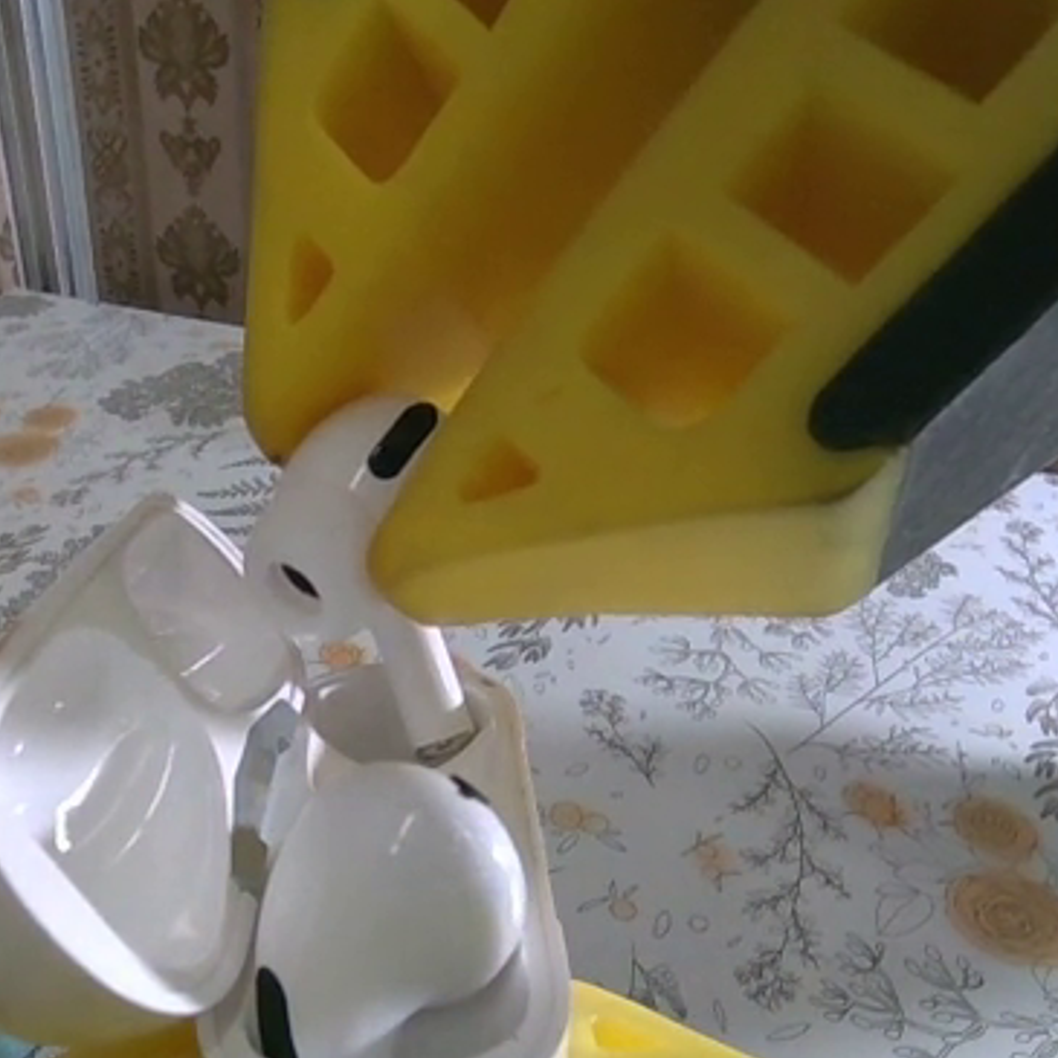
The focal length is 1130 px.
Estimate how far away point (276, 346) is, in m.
0.090
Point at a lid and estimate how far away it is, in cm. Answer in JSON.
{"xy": [53, 842], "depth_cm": 5.9}
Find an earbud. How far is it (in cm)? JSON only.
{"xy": [392, 908], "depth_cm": 6.2}
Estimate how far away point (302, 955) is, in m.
0.062
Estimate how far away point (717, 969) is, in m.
0.327
